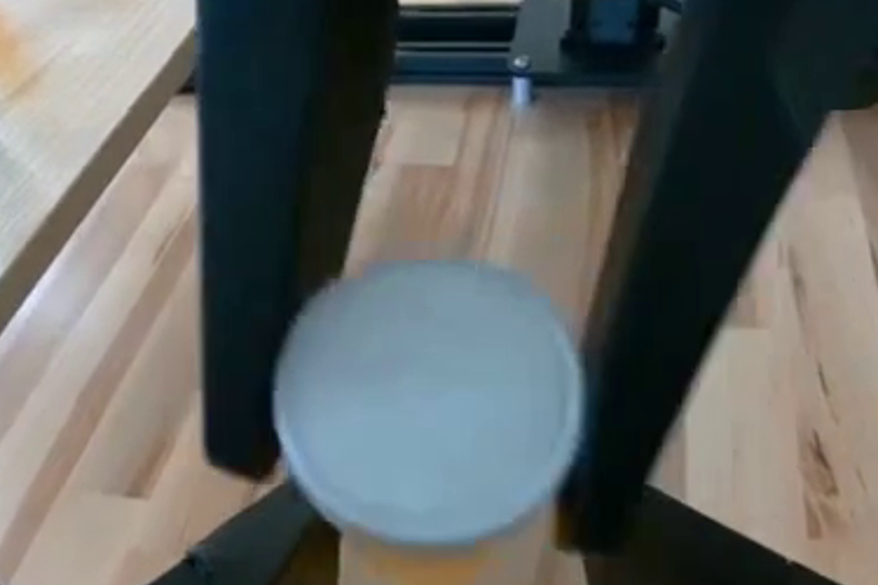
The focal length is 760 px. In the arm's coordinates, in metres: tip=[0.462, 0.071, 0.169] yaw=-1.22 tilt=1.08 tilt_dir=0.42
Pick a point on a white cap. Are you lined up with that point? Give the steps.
White cap: at (429, 373)
Spot straight below the gripper: (475, 501)
Offset right in the image ≈ -0.002 m
Offset up in the image ≈ -0.014 m, ignoring height (the point only appears above the landing spot because of the viewpoint)
Image right, in the arm's axes = (cos(yaw), sin(yaw)) = (cos(-1.22), sin(-1.22)) = (0.344, -0.939)
Image up, in the arm's axes = (-sin(yaw), cos(yaw)) = (0.939, 0.344)
Move = offset right · image right + offset up · image up = -0.002 · (0.344, -0.939) + (-0.014) · (0.939, 0.344) = (-0.014, -0.003) m
Goal = tip + move = (0.462, 0.071) + (-0.014, -0.003) = (0.448, 0.068) m
Distance to move = √((-0.014)² + (-0.003)²) = 0.014 m
Lined up (within 0.02 m)? 0.014 < 0.02, so yes
